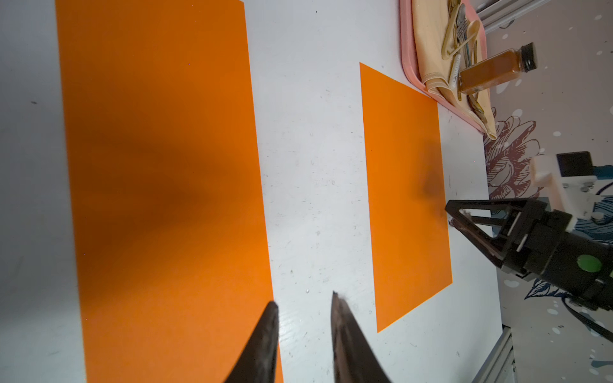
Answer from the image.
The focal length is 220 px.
Which side of centre, right or left, is the only one the narrow strip is present in? left
Reading the photo left to right like a line of English text, do you come to the narrow strip after or before the photo's centre? before
